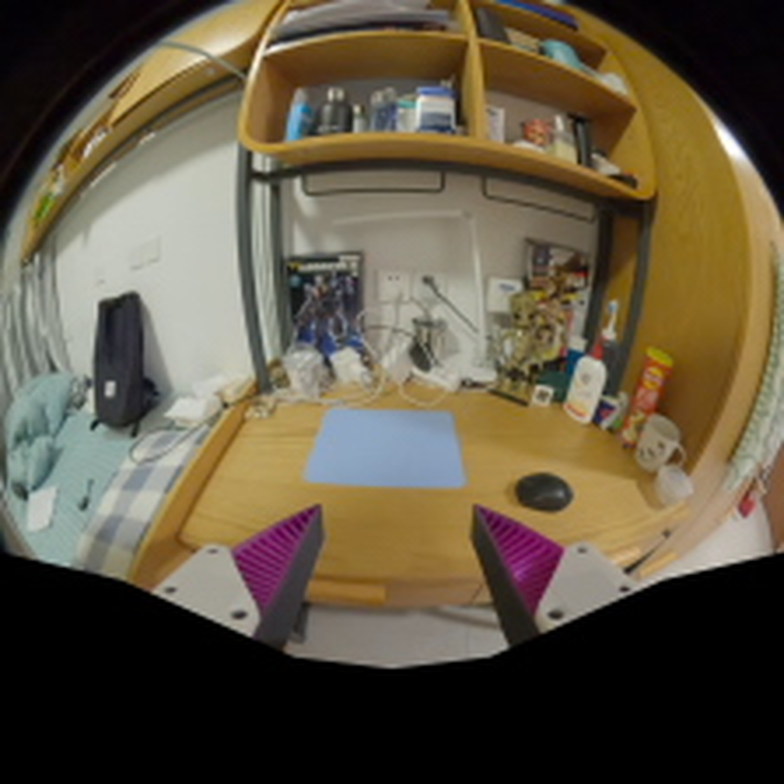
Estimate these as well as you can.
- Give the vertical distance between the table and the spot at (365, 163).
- It's 20.2 inches up.
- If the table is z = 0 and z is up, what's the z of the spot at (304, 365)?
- Its height is 3.0 inches.
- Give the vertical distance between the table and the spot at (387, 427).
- Its height is 0.0 inches.
